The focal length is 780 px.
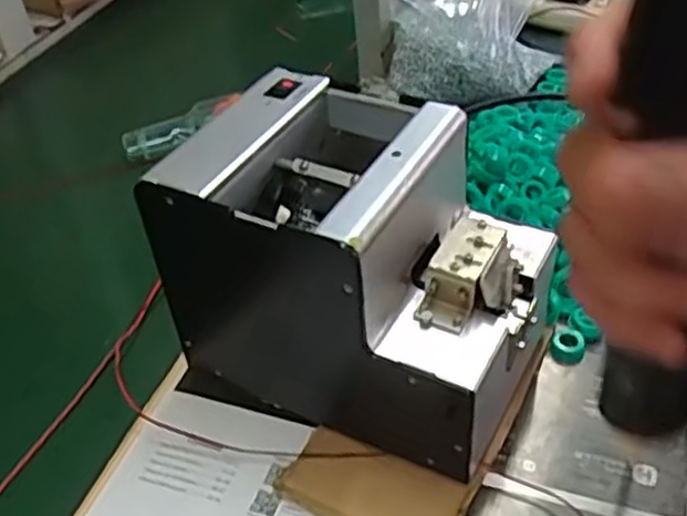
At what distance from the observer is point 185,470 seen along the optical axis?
42.7cm

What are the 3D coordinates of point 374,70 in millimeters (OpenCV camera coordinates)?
(30, -180, 744)

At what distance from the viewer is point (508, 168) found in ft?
1.834

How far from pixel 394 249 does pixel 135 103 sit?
920 mm

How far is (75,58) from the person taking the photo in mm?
1160

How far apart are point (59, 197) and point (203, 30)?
498 millimetres

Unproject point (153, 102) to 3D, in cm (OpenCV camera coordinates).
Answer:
(-30.3, -24.8, 124.5)

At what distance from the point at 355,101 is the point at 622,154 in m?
0.258

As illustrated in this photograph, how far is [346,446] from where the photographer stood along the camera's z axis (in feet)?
1.400

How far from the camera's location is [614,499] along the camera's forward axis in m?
0.401

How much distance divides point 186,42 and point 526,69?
71.8cm

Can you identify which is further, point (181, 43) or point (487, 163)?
point (181, 43)

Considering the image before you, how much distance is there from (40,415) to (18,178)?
0.886 feet

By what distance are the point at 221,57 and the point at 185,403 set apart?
0.954 meters

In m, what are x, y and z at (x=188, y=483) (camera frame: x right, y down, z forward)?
(-0.083, 0.121, 0.420)

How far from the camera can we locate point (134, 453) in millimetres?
435

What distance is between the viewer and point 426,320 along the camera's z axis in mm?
381

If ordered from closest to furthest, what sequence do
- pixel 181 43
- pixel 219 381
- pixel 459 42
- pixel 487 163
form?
pixel 219 381, pixel 487 163, pixel 459 42, pixel 181 43

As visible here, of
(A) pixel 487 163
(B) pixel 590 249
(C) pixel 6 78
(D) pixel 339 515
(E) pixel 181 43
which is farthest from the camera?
(E) pixel 181 43

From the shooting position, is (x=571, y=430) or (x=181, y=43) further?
(x=181, y=43)

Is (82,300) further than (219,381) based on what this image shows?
Yes

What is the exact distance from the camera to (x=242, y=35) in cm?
132.5

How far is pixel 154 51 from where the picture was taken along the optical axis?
1.240 meters
